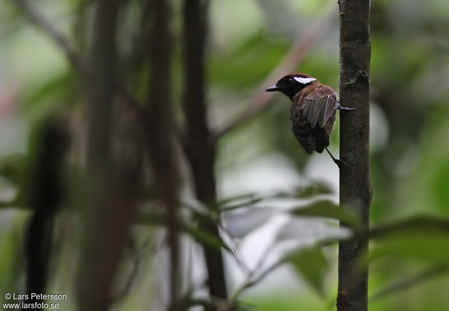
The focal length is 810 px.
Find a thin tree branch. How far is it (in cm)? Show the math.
Location: (278, 72)
Edges: (216, 139), (334, 10)
Apparent size = √((334 − 216)² + (139 − 10)²) = 175 px
Physical size ≈ 21.7 cm
Depth = focal length × physical size / apparent size = 810 × 21.7 / 175 = 100.4 cm
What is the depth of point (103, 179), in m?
0.552
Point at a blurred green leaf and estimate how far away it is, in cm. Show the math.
Location: (276, 195)
Edges: (216, 205), (330, 187)
Apparent size = √((330 − 216)² + (205 − 187)²) = 115 px
Physical size ≈ 10.4 cm
Depth = focal length × physical size / apparent size = 810 × 10.4 / 115 = 73.3 cm
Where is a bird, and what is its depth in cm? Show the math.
Location: (310, 111)
Edges: (294, 74), (339, 167)
Apparent size = √((339 − 294)² + (167 − 74)²) = 103 px
Physical size ≈ 11.6 cm
Depth = focal length × physical size / apparent size = 810 × 11.6 / 103 = 91.2 cm
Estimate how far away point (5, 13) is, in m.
0.880
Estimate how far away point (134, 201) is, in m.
0.554
